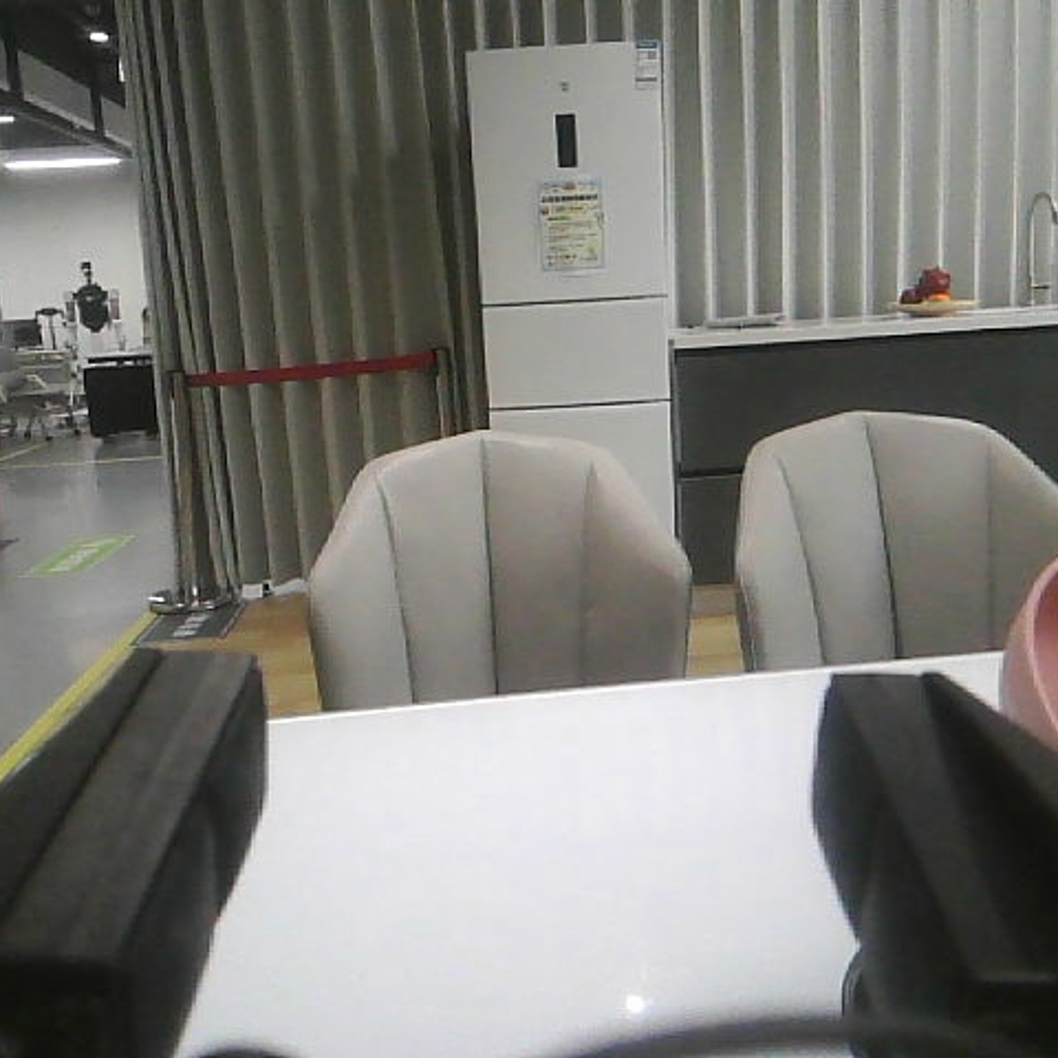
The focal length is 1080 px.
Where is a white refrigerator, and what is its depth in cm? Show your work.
Location: (571, 245)
Edges: (484, 291), (667, 284)
Size in the image = sqrt((667 - 484)^2 + (291 - 284)^2) = 183 px
Actual size: about 55.5 cm
Depth = focal length * actual size / size in the image = 1080 * 55.5 / 183 = 327.5 cm
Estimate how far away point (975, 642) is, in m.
1.42
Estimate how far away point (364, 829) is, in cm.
72.9
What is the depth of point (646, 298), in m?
3.28
